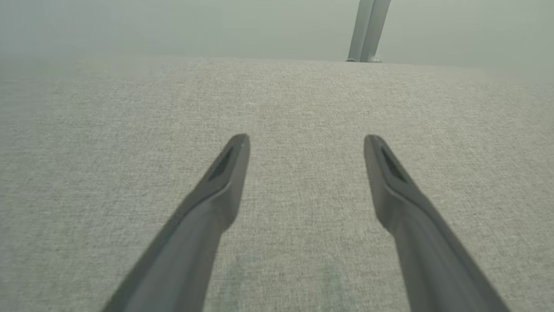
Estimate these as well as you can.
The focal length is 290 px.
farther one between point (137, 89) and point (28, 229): point (137, 89)
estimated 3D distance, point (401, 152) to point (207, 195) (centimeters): 17
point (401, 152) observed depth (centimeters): 21
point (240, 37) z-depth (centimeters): 57
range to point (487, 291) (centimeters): 6
